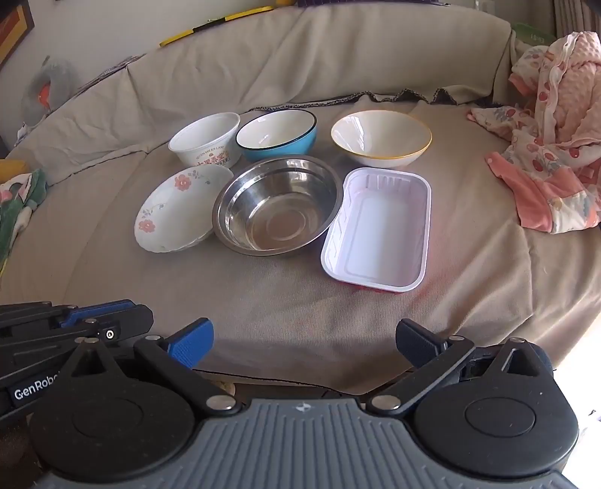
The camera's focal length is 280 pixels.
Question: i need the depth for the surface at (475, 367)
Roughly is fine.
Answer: 3 inches

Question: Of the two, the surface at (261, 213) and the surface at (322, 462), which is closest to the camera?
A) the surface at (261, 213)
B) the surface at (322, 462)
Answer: B

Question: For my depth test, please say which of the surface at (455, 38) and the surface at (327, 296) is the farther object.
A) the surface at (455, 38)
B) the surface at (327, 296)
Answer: A

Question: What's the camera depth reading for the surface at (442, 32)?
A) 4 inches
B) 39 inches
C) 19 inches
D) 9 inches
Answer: C

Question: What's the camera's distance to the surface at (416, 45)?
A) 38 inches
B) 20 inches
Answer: B

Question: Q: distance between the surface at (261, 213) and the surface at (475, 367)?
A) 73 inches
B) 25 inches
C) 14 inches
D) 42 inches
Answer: C

